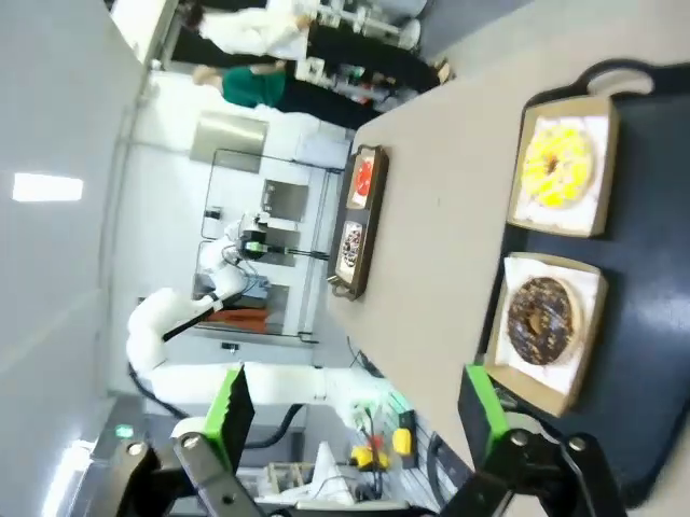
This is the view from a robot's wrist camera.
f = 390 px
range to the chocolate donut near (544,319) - 0.35 meters
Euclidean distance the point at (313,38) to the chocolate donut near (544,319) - 2.20 meters
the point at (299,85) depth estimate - 2.61 meters
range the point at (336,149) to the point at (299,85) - 1.47 meters
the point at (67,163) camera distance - 2.24 meters
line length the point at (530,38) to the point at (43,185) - 2.93 meters
